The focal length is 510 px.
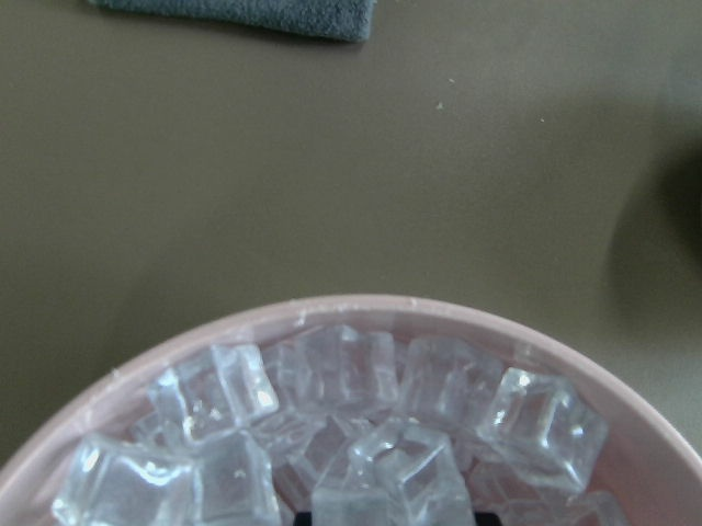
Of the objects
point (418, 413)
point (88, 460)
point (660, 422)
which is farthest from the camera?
point (660, 422)

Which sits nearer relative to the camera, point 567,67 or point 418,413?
point 418,413

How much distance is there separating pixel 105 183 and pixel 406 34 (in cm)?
14.6

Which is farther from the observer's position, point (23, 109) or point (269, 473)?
point (23, 109)

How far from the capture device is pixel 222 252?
0.703 ft

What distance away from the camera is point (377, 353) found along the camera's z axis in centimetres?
17.7

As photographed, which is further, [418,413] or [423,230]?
[423,230]

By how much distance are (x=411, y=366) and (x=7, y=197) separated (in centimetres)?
18.0

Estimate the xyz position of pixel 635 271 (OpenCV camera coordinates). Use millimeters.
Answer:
(125, 4, 224)

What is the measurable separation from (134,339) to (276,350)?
0.231ft

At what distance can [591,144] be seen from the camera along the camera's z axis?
8.99 inches

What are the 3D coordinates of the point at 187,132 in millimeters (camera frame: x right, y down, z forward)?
(-71, -56, 218)

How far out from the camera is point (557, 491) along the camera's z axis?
0.164 m

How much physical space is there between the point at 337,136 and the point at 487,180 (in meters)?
0.069

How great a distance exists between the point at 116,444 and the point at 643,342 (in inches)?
8.24

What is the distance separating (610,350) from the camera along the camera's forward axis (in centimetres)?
22.0

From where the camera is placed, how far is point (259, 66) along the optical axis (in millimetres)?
222

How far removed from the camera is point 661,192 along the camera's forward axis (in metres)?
0.228

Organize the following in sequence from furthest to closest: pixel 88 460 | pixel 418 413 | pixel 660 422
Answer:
pixel 660 422 > pixel 418 413 > pixel 88 460

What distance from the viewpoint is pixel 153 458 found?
0.473 ft

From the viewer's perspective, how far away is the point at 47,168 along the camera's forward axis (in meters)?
0.213

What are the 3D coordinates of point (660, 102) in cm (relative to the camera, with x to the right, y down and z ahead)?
(14.2, -7.3, 23.2)

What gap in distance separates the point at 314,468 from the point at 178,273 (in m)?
0.100
